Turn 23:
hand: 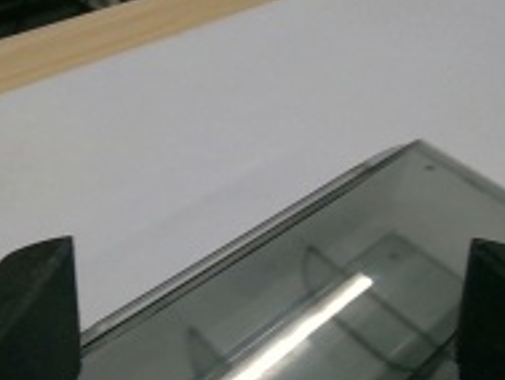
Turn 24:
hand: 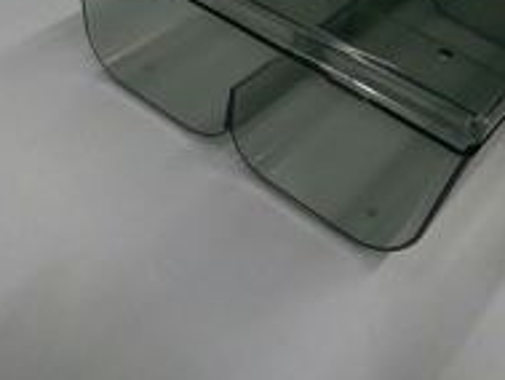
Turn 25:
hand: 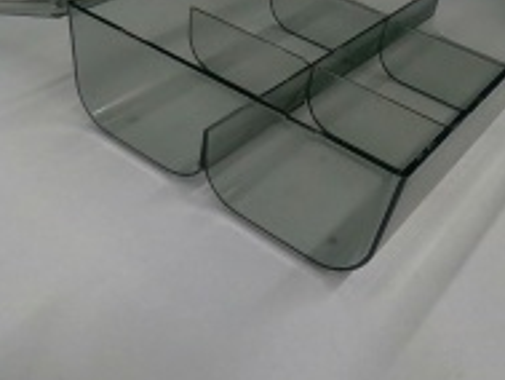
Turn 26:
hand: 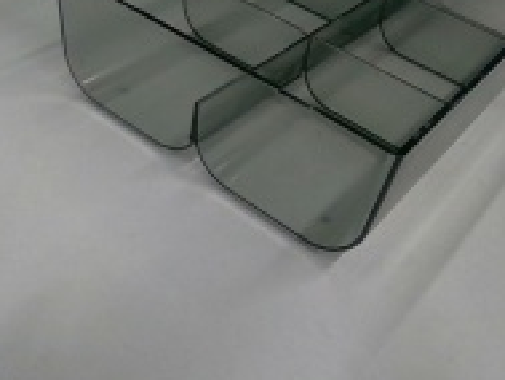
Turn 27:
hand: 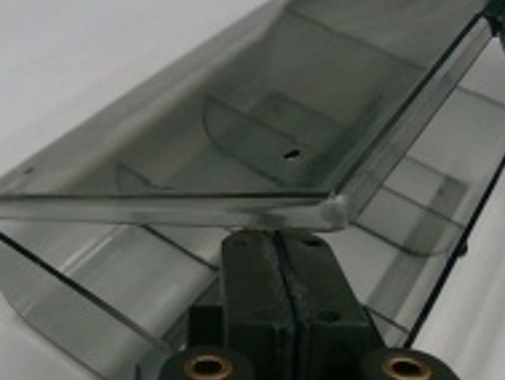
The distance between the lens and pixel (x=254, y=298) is eight centimetres.
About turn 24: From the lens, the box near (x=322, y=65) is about thirteen centimetres away.
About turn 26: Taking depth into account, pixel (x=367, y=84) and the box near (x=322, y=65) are two centimetres apart.
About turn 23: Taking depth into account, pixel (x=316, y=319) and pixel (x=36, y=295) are seventeen centimetres apart.
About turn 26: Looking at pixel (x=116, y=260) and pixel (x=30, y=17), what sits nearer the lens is pixel (x=116, y=260).
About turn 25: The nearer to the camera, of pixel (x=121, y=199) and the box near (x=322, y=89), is pixel (x=121, y=199).
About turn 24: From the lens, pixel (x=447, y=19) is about twenty-four centimetres away.
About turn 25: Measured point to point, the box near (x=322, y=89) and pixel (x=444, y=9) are eleven centimetres apart.
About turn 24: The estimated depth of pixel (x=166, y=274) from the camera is fifteen centimetres.
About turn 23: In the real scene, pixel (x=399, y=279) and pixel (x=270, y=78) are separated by seventeen centimetres, point to point.
